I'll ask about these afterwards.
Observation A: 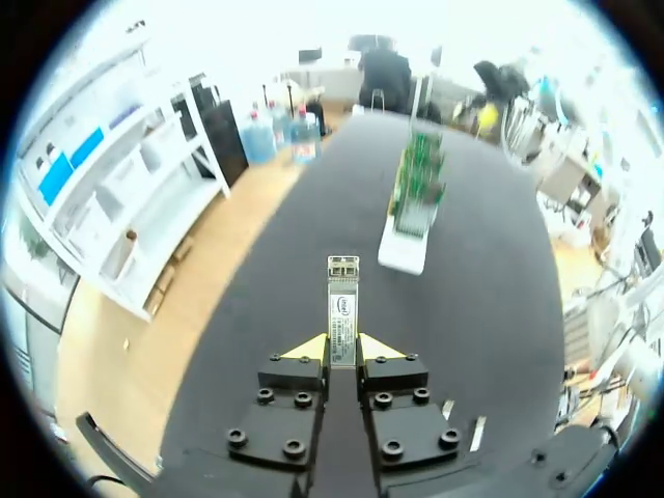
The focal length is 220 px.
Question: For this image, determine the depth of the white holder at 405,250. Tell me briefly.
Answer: About 36.9 cm from the camera.

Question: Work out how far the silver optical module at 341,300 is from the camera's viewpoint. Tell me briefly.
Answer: Depth: 11.1 cm.

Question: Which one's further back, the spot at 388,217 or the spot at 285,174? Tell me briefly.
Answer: The spot at 285,174 is deeper.

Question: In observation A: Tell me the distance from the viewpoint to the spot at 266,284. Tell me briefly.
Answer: Around 33.7 cm.

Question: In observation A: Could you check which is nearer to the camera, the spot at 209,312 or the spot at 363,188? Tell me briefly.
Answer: The nearer one is the spot at 363,188.

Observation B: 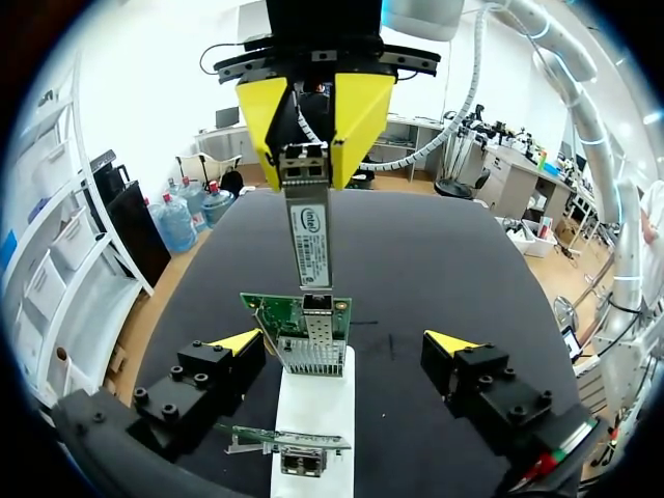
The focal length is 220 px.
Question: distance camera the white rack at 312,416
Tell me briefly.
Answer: Roughly 17.6 cm.

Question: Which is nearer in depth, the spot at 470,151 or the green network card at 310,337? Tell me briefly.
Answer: The green network card at 310,337.

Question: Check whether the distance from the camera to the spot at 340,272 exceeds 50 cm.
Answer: No

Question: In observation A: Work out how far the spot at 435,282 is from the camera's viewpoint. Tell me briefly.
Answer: Close to 34.0 cm.

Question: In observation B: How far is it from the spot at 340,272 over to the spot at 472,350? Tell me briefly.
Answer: Somewhere around 26.8 cm.

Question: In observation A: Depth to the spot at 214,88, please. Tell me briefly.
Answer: The spot at 214,88 sits about 108.3 cm away.

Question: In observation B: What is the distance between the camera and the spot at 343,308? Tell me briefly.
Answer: 12.3 cm or so.

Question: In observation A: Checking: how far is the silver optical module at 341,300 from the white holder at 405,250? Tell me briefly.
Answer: Best guess: 28.2 cm.

